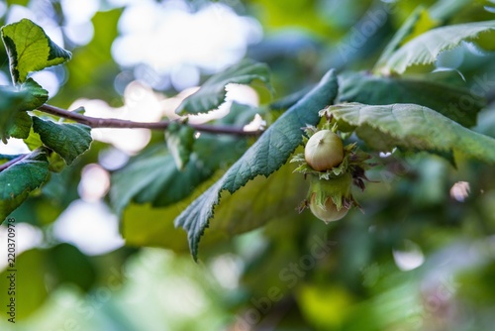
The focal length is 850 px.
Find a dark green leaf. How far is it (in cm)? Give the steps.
Pixel: (260, 158)
Opposite edges: (187, 231), (336, 80)
Size in pixels = sqrt((336 - 187)^2 + (231 - 80)^2) = 212 px
True size: about 9.1 cm
Distance = focal length * true size / size in pixels = 850 * 9.1 / 212 = 36.5 cm
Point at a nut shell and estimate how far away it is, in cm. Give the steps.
Pixel: (324, 151)
Opposite edges: (313, 168), (335, 134)
Size in pixels = sqrt((335 - 313)^2 + (168 - 134)^2) = 40 px
True size: about 1.7 cm
Distance = focal length * true size / size in pixels = 850 * 1.7 / 40 = 36.1 cm
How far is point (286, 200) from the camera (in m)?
0.47
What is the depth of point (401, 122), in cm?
33.1
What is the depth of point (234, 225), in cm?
45.6
